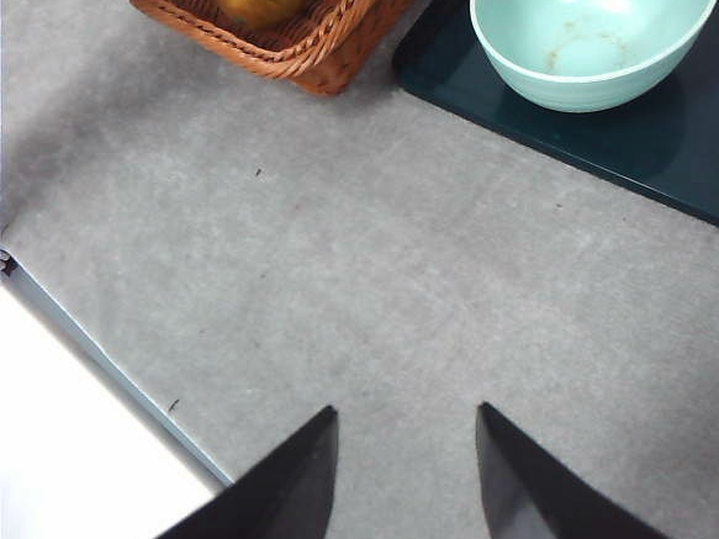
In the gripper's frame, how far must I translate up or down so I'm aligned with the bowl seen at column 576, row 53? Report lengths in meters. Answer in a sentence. Move 0.083 m up.
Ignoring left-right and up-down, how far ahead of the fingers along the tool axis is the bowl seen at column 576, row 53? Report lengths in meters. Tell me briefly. About 0.255 m.
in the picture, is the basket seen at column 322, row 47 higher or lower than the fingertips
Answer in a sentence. In the picture, the basket seen at column 322, row 47 appears higher than the fingertips.
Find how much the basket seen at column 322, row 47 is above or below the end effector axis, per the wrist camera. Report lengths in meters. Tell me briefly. Just 0.085 m up.
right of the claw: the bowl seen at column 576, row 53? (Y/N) Y.
